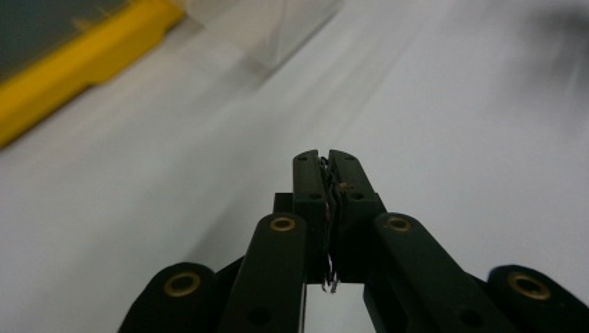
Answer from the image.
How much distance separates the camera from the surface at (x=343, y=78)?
Roughly 218 mm

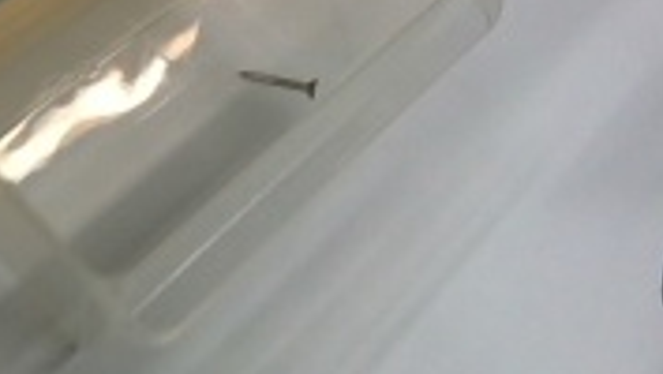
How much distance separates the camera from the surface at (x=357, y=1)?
Roughly 231 mm

